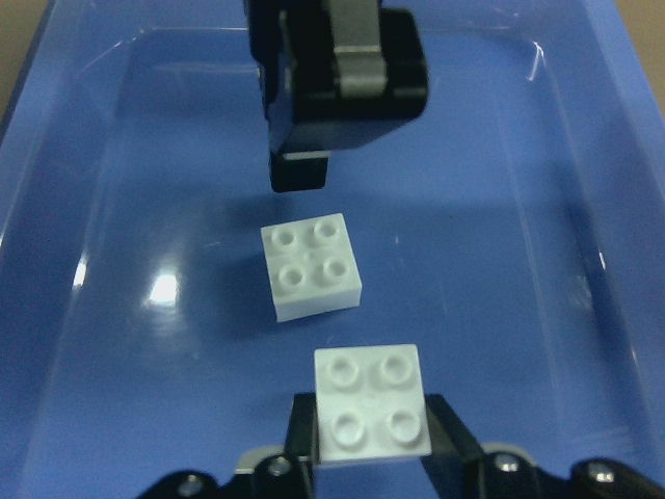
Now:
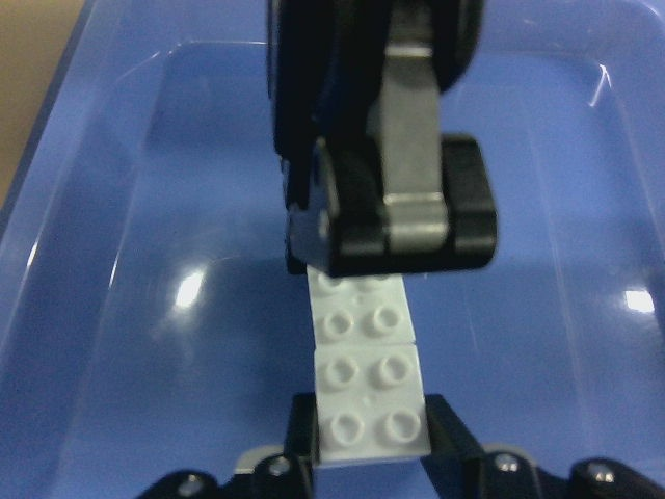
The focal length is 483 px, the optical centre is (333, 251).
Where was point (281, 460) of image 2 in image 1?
on the gripper
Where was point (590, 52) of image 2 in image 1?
[526, 31]
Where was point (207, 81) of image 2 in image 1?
[168, 69]
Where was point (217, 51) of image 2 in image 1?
[177, 40]
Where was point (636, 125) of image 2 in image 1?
[568, 96]
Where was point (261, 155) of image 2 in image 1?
[222, 137]
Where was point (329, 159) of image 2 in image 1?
moved
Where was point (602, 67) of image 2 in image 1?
[536, 45]
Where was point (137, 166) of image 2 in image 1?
[105, 152]
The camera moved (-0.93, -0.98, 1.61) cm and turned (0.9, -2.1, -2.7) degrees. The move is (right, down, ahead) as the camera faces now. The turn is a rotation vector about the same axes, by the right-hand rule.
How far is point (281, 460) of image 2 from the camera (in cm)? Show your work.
Same point in image 1: it moves with the camera, so can't triangulate
Depth by eye ≈ 11.4 cm
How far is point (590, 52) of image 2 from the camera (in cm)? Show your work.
Same point in image 1: (526, 31)
Lens distortion: small
Without the rotation = (526, 31) rotated by (-0.9, 2.1, 2.7) degrees = (556, 46)
Shift in x = 556 - 590 = -34 px
Pixels from centre = 556 - 333 = 223 px
Depth = (focal length * move right - pixels from centre * move ahead) / shift = (483 * (-0.93) - 223 * 1.61) / (-34) = (-449.19 - 359.03) / (-34) = -808.22 / (-34) = 23.8 cm
